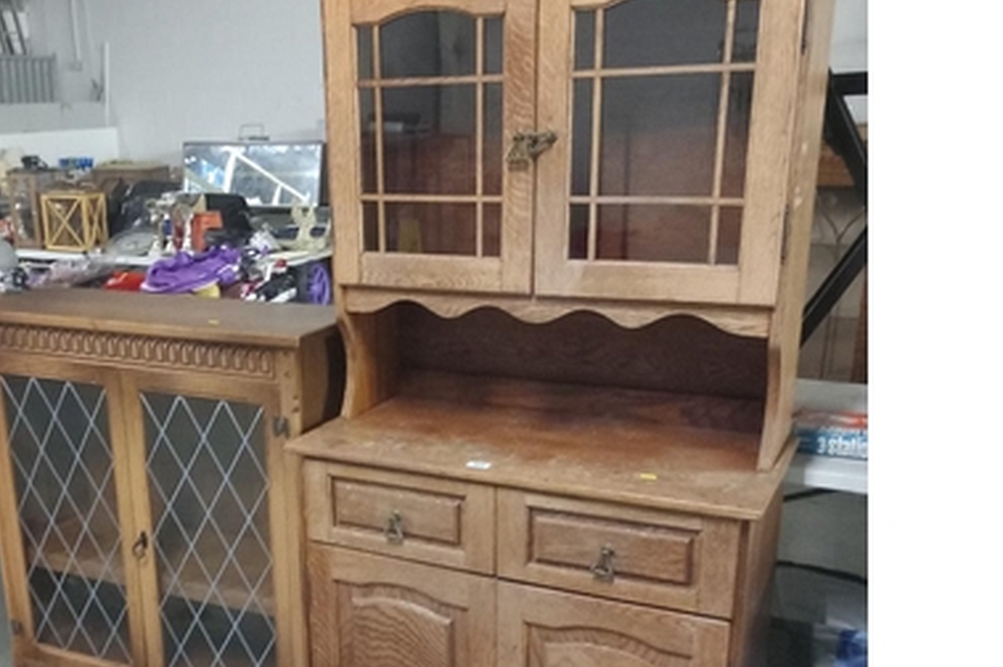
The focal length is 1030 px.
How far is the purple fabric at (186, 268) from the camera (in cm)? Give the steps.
Edges: (143, 279), (241, 263)
True size ≈ 25.4 cm
Size in pixels = √((241 − 143)² + (279 − 263)²) = 99 px
Depth = focal length × true size ÷ size in pixels = 1030 × 25.4 ÷ 99 = 264.3 cm
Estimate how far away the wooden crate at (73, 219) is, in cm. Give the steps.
Edges: (39, 219), (107, 219)
True size ≈ 22.4 cm
Size in pixels = 107 − 39 = 68 px
Depth = focal length × true size ÷ size in pixels = 1030 × 22.4 ÷ 68 = 339.3 cm
